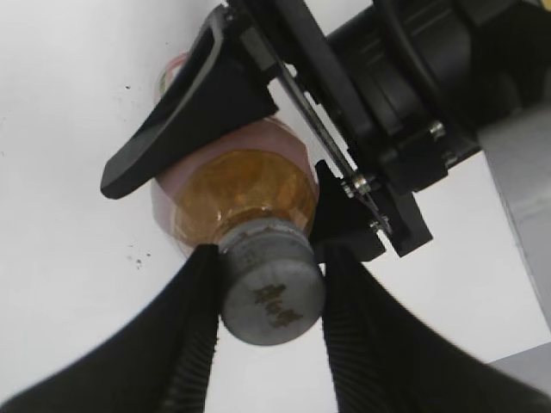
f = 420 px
The grey cap seen at x=271, y=287 sits 10.5 cm from the camera.
The estimated depth of point x=157, y=25 from the camera is 27.1 cm.
The camera is separated from point x=276, y=232 by 11.5 cm.
In the comparison between point x=504, y=277 and point x=364, y=59, the closer to the camera is point x=364, y=59.
